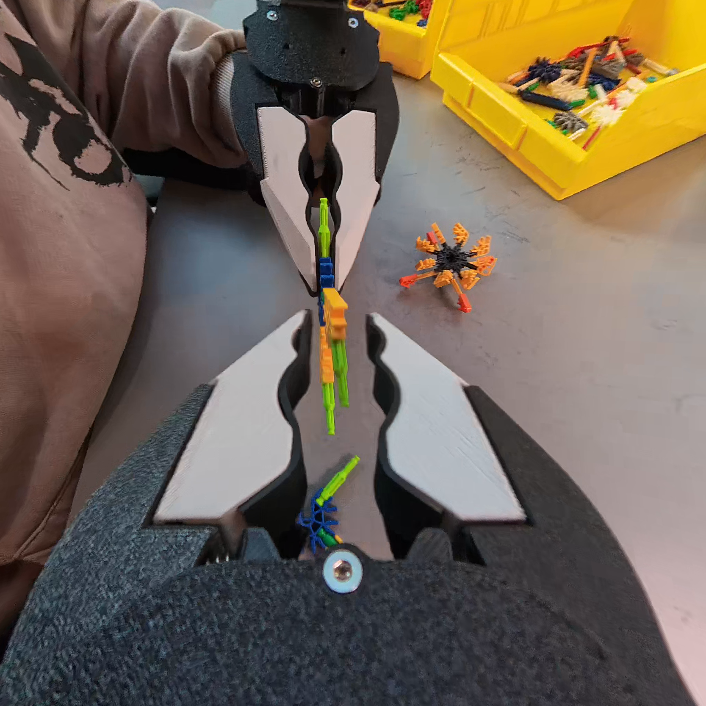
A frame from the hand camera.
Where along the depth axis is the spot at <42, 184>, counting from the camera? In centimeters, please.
19.6
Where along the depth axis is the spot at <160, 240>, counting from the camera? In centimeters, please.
30.4
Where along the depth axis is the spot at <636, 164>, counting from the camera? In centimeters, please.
34.3
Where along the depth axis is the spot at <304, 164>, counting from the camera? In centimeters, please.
18.9
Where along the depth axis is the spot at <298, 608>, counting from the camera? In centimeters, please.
4.8
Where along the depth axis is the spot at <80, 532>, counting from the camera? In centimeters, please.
5.9
